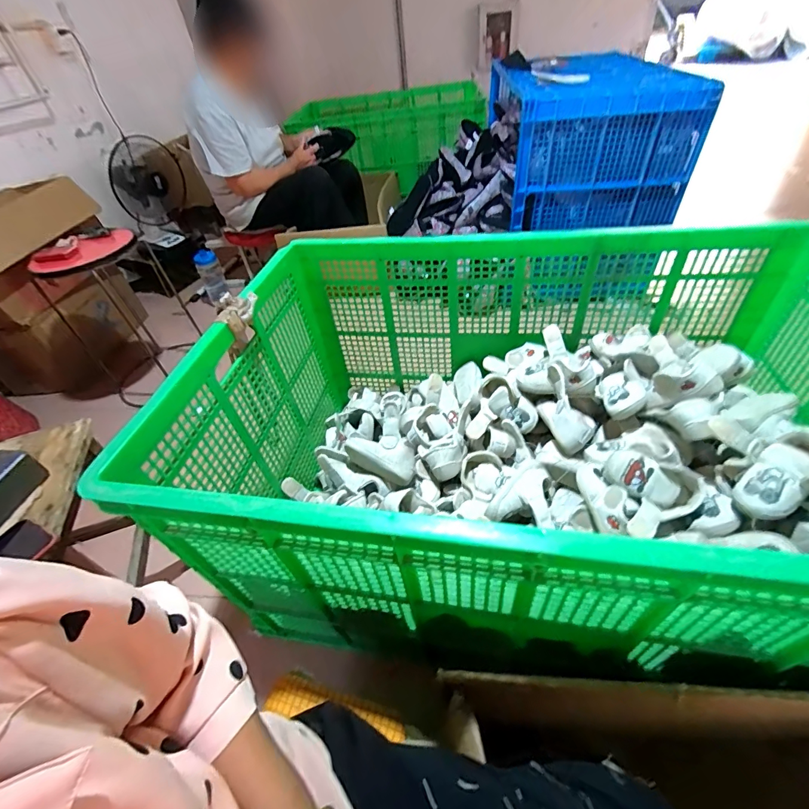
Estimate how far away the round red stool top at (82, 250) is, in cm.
118.9
